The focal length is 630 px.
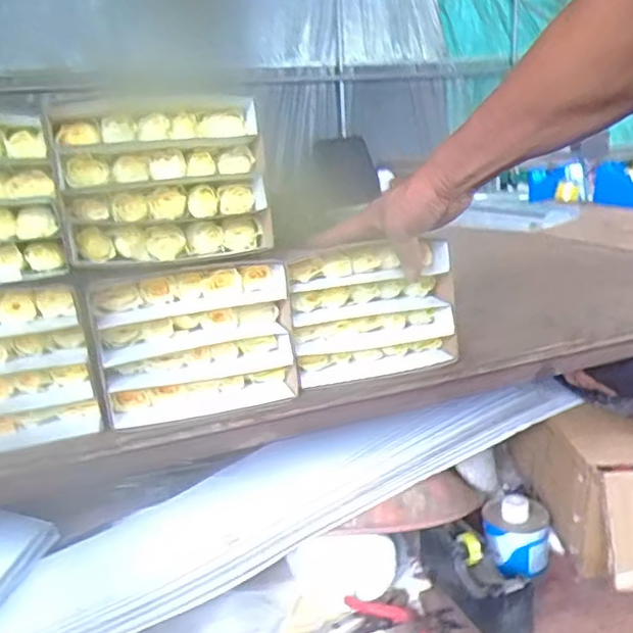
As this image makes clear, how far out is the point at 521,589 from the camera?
0.799m

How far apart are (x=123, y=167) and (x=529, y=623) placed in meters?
0.756

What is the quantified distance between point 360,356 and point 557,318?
0.910 feet

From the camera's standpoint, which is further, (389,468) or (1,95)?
(1,95)

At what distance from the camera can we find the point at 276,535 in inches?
33.38

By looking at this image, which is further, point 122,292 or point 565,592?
point 565,592

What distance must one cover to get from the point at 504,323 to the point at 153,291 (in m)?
0.439

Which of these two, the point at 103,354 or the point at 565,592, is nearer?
the point at 103,354

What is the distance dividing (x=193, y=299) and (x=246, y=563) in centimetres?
41.3

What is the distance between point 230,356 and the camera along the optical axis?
0.626m

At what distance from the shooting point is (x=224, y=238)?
1.945 ft

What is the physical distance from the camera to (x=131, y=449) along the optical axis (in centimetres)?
55.7

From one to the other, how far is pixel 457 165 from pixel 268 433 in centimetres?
30.1

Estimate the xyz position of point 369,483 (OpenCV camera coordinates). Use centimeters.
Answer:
(7.3, 23.3, 88.1)

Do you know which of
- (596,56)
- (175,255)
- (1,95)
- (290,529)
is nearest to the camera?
(596,56)

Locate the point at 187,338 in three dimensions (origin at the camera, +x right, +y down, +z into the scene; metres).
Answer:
(-0.126, 0.021, 0.616)

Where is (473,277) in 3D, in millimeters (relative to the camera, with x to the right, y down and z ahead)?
(245, -61, 988)

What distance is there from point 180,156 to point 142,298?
13.3 centimetres

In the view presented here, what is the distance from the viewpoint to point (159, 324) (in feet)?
1.937

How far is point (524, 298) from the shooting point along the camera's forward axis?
34.86 inches

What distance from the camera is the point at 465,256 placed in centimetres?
113.9

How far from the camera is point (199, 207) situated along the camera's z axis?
23.00 inches

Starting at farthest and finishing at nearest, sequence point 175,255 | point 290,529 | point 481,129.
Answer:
point 290,529, point 175,255, point 481,129
